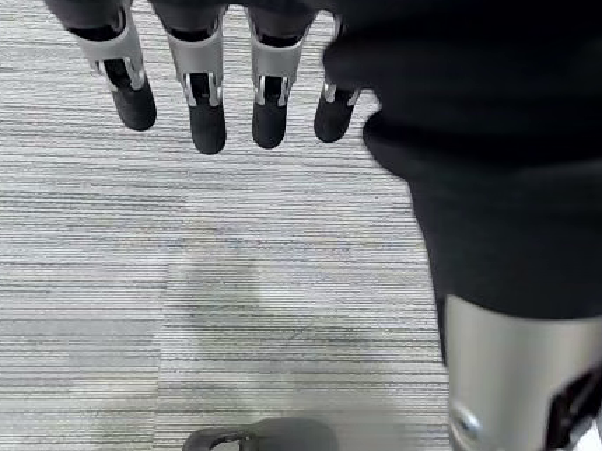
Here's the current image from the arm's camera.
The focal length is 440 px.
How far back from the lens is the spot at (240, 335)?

53 cm

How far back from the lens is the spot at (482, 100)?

6 cm

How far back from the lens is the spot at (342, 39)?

7 cm

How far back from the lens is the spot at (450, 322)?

9 cm

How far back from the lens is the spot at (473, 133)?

7 cm

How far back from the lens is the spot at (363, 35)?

7 cm

